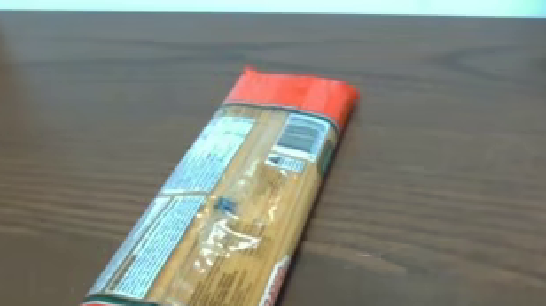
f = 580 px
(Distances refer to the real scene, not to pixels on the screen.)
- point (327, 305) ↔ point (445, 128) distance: 18 centimetres.
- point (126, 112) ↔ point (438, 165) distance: 25 centimetres.
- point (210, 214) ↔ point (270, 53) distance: 26 centimetres.
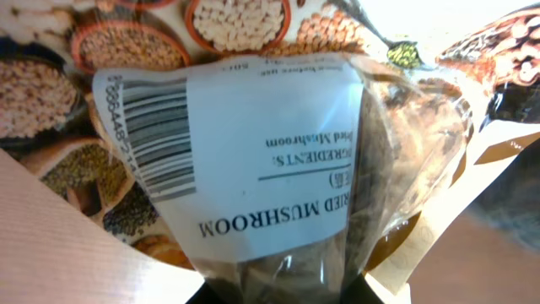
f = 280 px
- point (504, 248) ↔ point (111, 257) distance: 40 centimetres.
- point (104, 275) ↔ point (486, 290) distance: 38 centimetres.
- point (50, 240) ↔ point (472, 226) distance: 40 centimetres.
